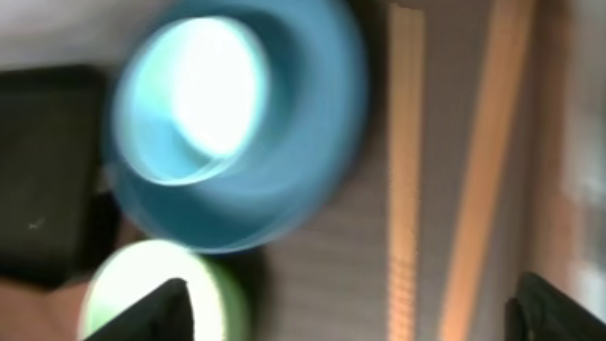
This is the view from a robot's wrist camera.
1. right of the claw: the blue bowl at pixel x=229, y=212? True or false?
false
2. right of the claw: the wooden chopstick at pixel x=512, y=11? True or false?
true
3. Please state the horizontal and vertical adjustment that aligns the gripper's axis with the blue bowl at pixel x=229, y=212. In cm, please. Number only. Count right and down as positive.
[-8.0, 12.9]
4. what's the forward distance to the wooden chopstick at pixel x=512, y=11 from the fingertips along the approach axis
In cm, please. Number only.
25.4
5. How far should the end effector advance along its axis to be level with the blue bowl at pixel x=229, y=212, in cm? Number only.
23.0
